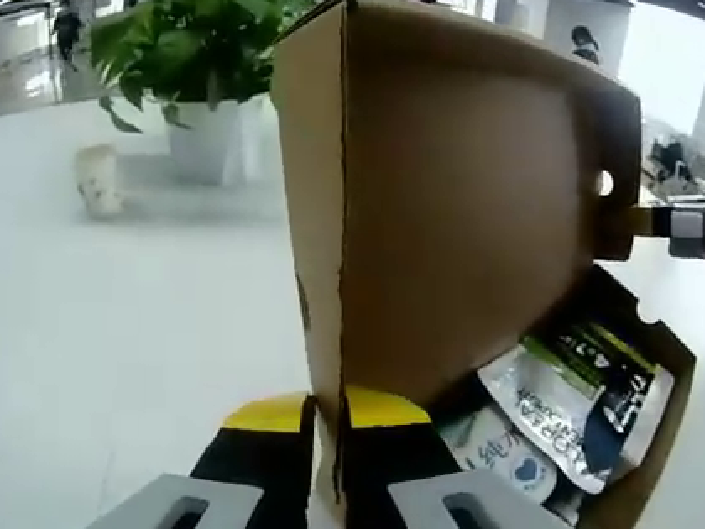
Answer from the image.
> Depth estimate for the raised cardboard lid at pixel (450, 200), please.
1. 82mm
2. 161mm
2
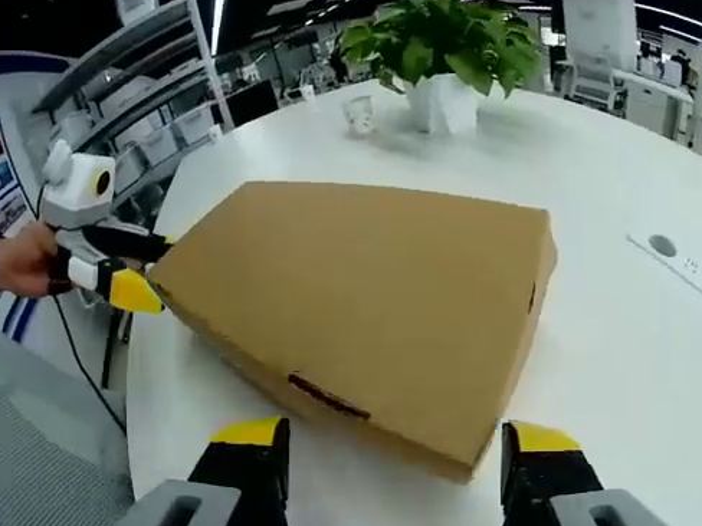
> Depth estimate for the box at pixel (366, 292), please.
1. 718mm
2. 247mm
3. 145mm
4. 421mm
3
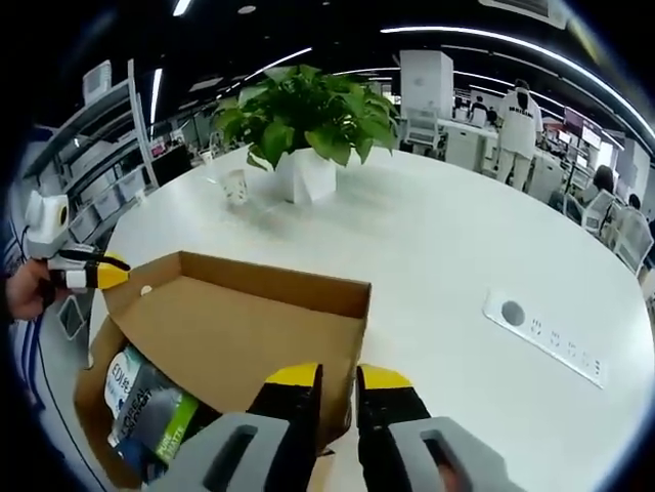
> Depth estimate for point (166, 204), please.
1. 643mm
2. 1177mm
1
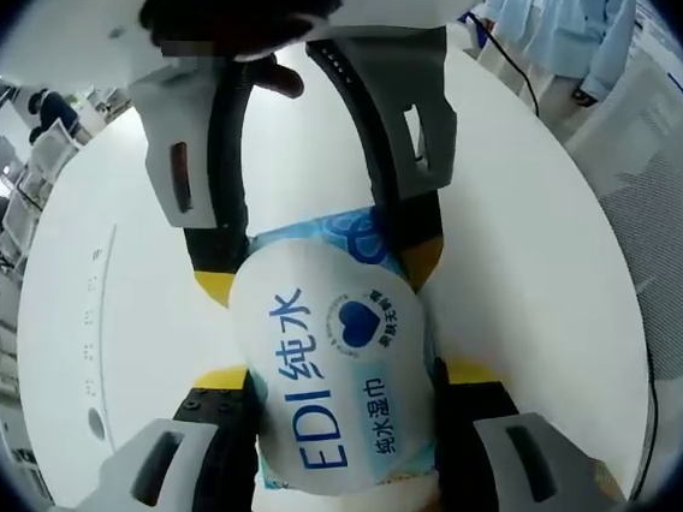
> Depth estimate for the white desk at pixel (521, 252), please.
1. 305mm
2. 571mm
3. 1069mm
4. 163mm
4
